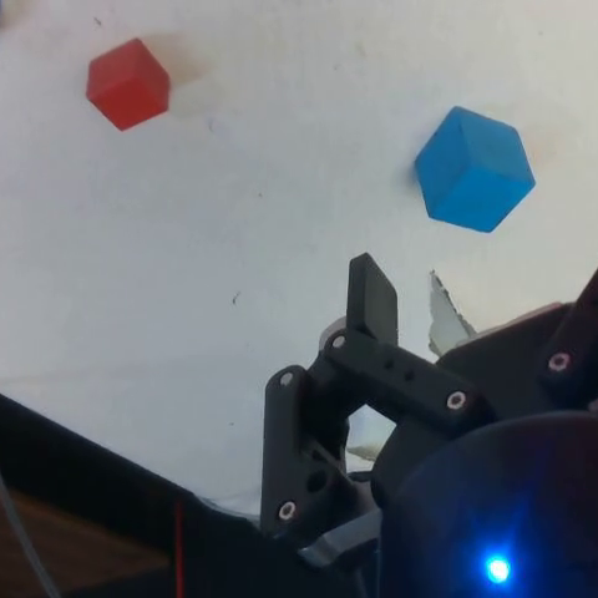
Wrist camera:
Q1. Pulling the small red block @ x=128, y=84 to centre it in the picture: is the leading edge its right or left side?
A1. right

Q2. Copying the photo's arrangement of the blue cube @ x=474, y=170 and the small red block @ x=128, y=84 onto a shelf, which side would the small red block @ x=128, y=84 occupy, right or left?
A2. left

